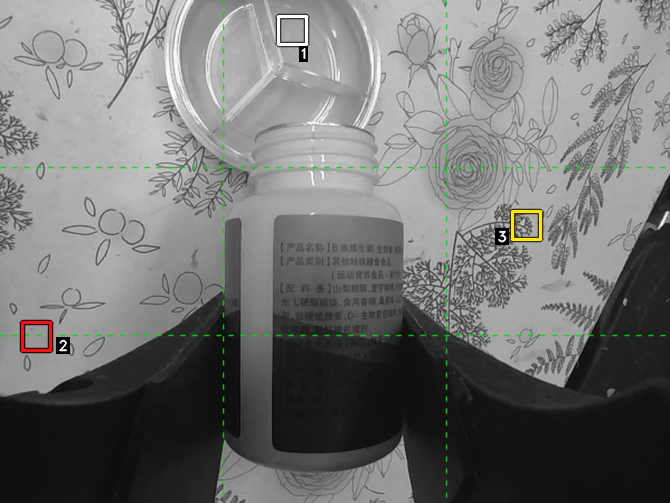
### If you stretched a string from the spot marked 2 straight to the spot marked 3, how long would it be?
Approximately 8.3 in.

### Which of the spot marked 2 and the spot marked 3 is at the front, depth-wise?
The spot marked 2.

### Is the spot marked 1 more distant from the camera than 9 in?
No.

